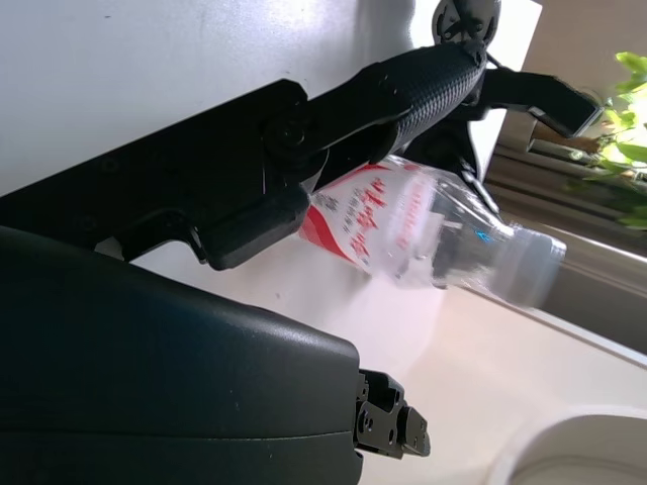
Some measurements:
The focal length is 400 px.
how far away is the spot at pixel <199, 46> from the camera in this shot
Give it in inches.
7.3
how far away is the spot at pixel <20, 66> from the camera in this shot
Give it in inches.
5.3
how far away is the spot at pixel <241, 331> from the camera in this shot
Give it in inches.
2.6
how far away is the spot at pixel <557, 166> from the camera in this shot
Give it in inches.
55.5
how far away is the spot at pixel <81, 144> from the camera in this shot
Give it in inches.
6.3
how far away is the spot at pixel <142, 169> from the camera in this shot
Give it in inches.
2.7
